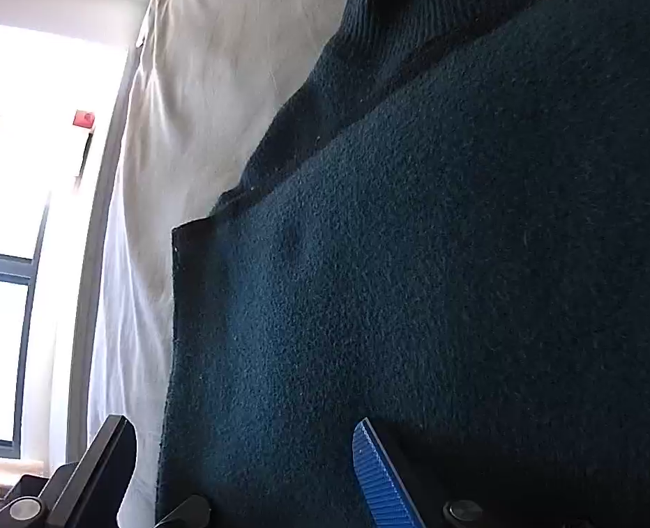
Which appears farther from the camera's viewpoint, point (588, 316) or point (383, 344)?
point (383, 344)

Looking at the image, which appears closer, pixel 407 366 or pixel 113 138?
pixel 407 366

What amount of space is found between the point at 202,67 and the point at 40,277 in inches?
82.13

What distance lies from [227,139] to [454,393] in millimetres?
252

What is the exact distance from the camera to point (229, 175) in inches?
11.52

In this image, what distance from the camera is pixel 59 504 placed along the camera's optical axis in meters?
0.066

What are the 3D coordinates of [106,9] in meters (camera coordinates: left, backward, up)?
(0.954, -1.596, 1.262)

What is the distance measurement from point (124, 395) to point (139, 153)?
318 mm

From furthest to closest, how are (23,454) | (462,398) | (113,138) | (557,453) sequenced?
(23,454), (113,138), (462,398), (557,453)

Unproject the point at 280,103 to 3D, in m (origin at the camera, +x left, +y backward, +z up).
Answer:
(0.025, -0.254, 0.100)

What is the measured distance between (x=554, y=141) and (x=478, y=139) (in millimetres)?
31

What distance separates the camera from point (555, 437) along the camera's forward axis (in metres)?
0.101

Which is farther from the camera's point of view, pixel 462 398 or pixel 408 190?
pixel 408 190

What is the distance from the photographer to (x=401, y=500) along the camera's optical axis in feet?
0.310

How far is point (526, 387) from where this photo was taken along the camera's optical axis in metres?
0.113

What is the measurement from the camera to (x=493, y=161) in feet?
0.461

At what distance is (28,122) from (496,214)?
2.588 m

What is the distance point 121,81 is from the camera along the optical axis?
1.499m

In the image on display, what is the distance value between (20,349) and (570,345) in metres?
2.499

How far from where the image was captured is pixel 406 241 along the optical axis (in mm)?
167

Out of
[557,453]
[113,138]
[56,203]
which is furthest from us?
[56,203]

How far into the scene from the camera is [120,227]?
53.4cm

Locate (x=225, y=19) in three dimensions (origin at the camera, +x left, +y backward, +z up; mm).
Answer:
(89, -382, 254)
